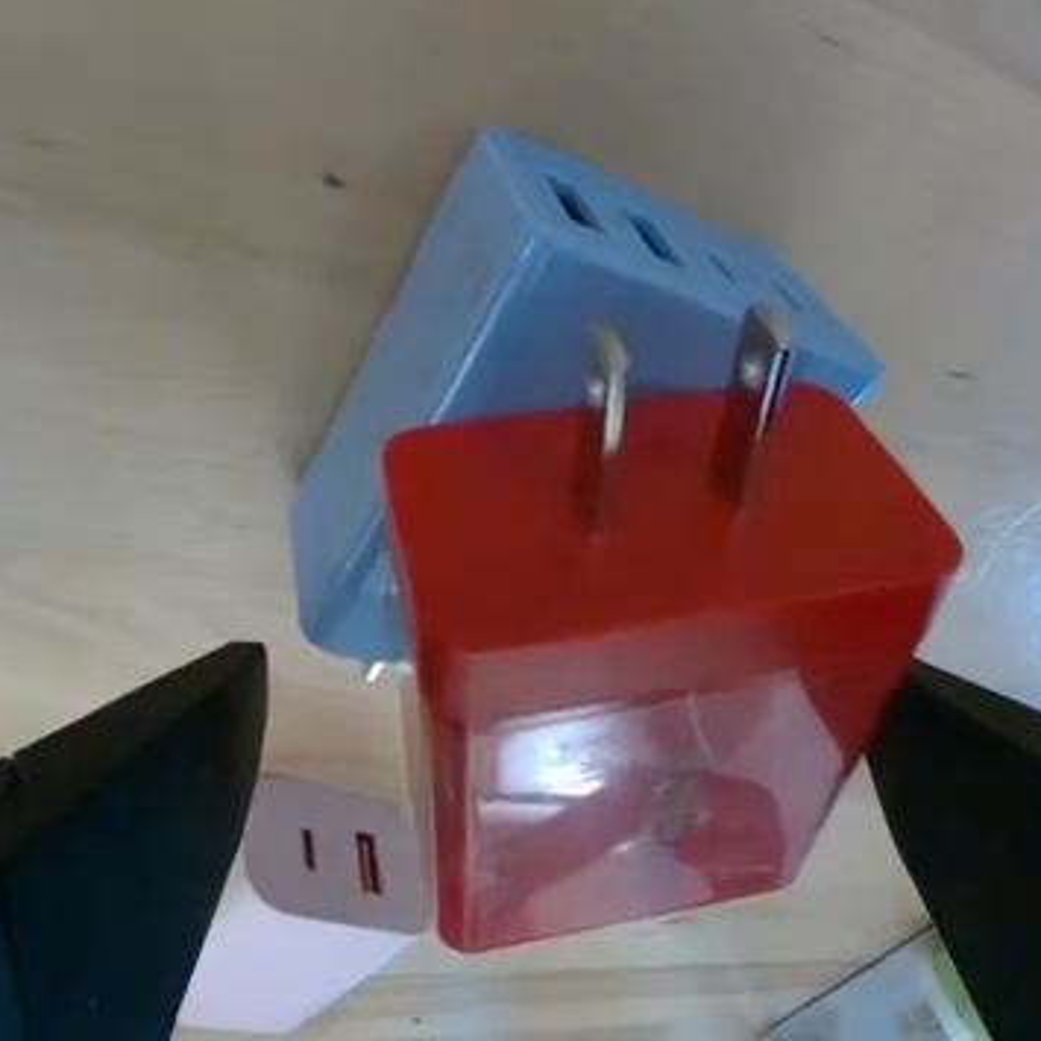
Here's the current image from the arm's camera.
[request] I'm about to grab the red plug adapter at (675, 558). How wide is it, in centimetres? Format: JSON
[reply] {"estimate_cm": 4.4}
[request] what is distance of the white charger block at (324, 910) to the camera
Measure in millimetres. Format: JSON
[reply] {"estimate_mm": 168}
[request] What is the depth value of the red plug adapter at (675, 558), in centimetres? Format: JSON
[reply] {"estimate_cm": 7.8}
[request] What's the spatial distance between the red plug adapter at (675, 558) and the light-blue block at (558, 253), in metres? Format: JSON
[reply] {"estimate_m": 0.028}
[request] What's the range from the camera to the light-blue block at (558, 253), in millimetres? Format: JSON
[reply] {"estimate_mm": 82}
